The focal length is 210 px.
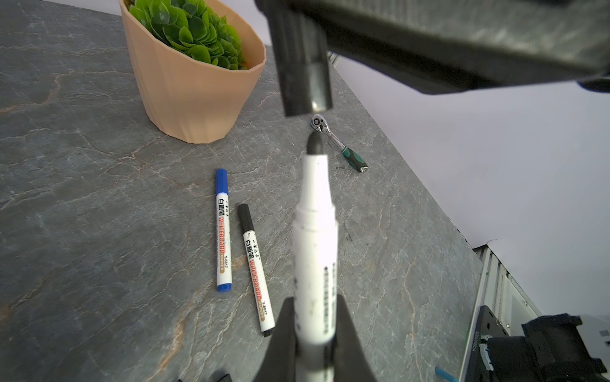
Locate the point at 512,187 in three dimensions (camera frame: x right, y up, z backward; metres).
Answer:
(0.497, 0.002, -0.524)

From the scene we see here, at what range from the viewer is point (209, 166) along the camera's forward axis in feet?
0.934

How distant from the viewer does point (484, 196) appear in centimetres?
56.5

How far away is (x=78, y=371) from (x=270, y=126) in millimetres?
336

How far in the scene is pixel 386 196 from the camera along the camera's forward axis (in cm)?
46.1

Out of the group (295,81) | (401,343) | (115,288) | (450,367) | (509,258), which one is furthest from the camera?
(509,258)

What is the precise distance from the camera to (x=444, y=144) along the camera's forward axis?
22.77 inches

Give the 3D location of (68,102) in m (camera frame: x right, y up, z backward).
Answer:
(-0.265, 0.088, -0.236)

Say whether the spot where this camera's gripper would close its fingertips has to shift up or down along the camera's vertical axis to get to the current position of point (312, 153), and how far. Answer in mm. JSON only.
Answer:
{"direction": "up", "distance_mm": 60}

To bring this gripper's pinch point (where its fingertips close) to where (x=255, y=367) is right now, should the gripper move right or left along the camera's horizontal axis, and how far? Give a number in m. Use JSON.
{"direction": "left", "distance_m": 0.050}

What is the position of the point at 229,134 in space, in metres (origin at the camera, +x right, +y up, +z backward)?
(-0.122, 0.076, -0.327)

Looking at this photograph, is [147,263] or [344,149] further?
[344,149]

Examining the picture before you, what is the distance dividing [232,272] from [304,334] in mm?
194

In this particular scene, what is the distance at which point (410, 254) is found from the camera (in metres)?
0.405

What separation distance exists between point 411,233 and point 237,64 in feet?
1.355

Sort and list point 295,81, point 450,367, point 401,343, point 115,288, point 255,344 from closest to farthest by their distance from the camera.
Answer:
1. point 295,81
2. point 115,288
3. point 255,344
4. point 401,343
5. point 450,367

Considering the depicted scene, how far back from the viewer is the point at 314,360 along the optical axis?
6.4 cm

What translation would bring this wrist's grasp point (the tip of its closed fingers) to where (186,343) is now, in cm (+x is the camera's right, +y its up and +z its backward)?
(-10.6, -7.6, -9.3)

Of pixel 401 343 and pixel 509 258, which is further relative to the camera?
pixel 509 258

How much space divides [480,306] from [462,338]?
116 mm

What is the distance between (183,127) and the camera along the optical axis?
252 mm

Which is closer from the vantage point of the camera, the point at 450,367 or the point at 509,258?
the point at 450,367

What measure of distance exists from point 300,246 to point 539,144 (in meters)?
0.663

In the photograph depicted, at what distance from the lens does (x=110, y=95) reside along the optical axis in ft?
0.867

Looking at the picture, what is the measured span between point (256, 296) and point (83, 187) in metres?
0.194

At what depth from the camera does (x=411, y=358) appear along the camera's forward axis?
29.4 cm

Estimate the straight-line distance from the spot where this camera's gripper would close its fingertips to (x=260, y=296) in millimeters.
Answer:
151
